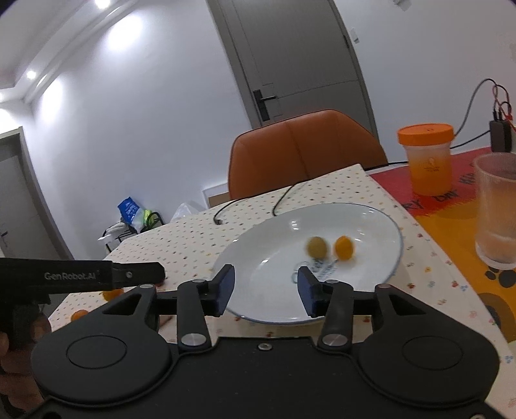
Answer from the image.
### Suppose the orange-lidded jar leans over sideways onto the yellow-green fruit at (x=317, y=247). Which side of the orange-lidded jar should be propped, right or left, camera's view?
left

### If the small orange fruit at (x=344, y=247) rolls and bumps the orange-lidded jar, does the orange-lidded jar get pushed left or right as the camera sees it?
right

